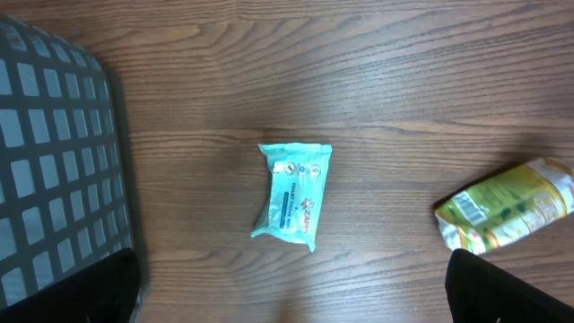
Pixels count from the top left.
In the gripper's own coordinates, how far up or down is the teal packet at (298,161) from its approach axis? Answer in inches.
down 3 in
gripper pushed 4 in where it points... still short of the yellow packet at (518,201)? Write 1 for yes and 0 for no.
1
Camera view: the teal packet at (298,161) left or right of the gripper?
right
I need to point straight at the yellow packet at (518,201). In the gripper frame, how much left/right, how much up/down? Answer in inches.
right 10 in, then down 4 in
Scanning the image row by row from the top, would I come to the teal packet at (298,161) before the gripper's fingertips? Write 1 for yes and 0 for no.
1
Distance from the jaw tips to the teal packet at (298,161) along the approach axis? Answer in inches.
9 in
